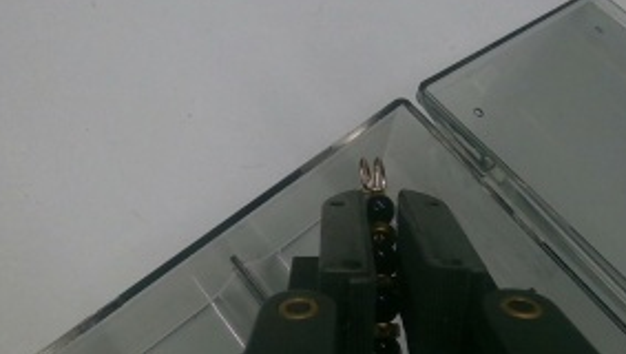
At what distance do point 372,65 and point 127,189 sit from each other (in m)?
0.10

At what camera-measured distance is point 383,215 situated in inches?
3.77

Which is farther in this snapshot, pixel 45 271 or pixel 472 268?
pixel 45 271

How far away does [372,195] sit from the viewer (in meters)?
0.10

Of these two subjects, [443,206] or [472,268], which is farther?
[443,206]

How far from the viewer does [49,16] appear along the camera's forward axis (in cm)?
19.8

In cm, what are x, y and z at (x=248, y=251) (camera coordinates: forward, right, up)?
(13.9, -1.8, -2.1)

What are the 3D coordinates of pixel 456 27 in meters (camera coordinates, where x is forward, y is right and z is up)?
(0.199, 0.059, 0.061)

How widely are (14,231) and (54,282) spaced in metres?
0.02

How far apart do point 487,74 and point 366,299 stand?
147mm

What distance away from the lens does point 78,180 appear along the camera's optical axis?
16.9cm

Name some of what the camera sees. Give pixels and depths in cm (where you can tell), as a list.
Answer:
- flipped-back lid (622, 175): 17.3 cm
- open clear box (191, 299)

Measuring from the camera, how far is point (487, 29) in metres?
0.20

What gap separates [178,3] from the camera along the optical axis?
202 millimetres

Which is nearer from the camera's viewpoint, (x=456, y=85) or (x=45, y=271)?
(x=45, y=271)

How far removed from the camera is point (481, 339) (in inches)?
2.55

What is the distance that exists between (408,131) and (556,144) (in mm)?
76

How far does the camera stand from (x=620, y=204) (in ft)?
0.55
